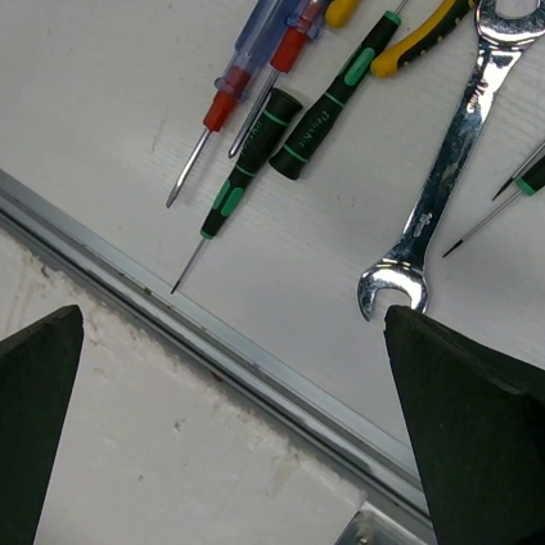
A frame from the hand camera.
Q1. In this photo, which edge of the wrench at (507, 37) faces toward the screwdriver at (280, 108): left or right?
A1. left

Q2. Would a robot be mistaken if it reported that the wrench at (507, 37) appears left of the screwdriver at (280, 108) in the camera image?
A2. yes

